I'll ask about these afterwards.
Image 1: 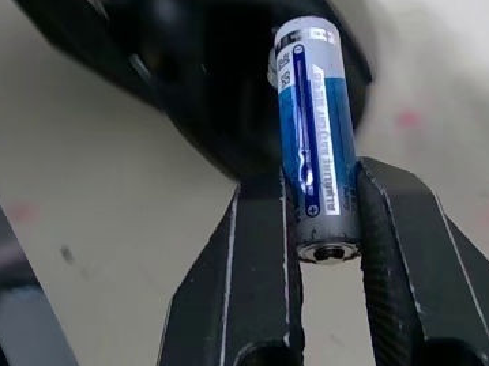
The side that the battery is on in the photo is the right.
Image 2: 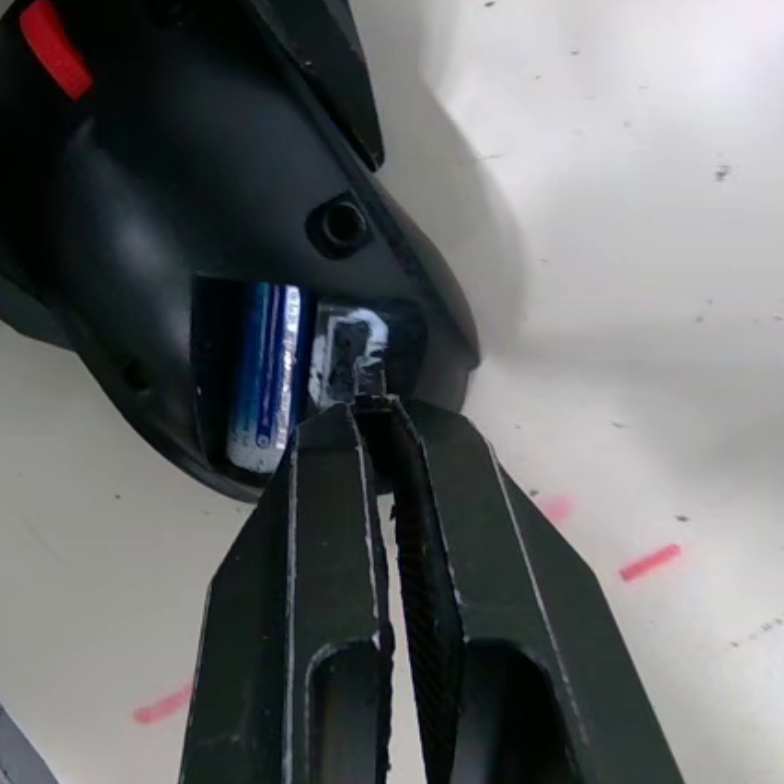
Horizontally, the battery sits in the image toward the left.
